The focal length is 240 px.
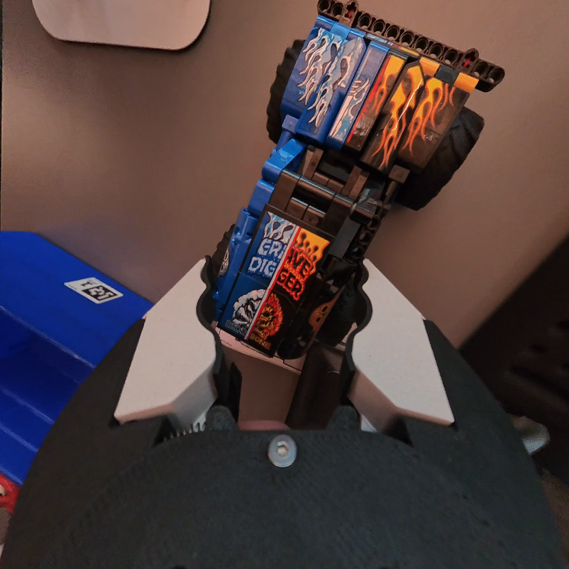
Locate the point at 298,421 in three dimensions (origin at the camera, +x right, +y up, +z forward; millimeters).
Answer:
(14, -139, 241)

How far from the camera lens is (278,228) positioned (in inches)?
4.10

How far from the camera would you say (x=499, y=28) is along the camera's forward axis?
5.63 inches

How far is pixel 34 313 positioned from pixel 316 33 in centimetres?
25.4

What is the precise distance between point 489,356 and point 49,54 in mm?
455

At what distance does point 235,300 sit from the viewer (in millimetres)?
114

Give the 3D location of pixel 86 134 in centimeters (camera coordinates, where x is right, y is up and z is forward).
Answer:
(-19.2, 14.5, 23.1)

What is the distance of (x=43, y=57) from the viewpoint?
8.67 inches

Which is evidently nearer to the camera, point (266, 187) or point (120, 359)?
point (120, 359)

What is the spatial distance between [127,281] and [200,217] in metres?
0.123

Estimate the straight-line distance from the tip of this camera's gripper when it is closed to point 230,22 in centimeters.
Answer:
18.5

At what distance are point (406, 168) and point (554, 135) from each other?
0.419 feet

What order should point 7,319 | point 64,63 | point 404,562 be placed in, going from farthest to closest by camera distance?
1. point 7,319
2. point 64,63
3. point 404,562

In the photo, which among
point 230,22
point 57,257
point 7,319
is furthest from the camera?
point 7,319

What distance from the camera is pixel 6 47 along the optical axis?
0.226 m

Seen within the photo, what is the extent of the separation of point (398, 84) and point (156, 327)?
5.33 inches

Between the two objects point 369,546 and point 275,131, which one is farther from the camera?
point 275,131

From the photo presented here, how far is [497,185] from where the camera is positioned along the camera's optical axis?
164 mm

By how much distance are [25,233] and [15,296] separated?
13.7 cm

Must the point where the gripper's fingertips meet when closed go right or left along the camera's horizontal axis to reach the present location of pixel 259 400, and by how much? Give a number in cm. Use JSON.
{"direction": "left", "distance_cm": 2.8}

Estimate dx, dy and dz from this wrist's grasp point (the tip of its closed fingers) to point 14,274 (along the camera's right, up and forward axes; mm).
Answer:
(-235, -7, 56)

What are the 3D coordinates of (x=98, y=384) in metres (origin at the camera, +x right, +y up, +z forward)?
(-0.051, -0.028, 0.066)

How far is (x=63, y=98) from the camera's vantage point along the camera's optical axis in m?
0.227

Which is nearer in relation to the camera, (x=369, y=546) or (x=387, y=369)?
(x=369, y=546)

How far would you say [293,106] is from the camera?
0.110 m

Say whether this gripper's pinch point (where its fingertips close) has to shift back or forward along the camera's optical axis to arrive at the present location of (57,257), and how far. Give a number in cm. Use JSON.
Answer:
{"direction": "forward", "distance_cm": 10.8}

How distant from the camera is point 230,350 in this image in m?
0.259
